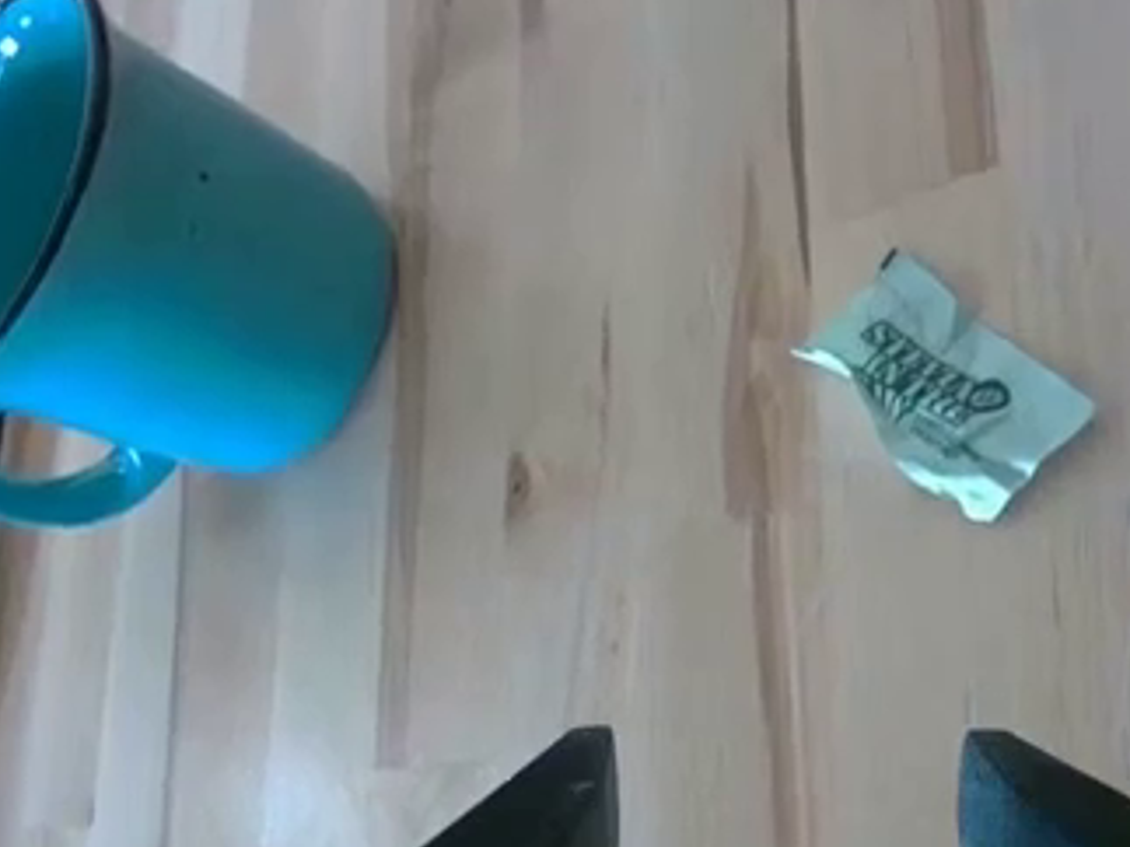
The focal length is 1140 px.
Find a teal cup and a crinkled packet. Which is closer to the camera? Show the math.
Teal cup: at (131, 257), depth ~ 25.8 cm
Crinkled packet: at (977, 411), depth ~ 21.6 cm
Comparison: 21.6 < 25.8
Closer to the camera: crinkled packet
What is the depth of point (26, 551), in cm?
41.9
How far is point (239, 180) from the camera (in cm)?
28.1
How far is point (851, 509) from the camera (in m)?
0.231
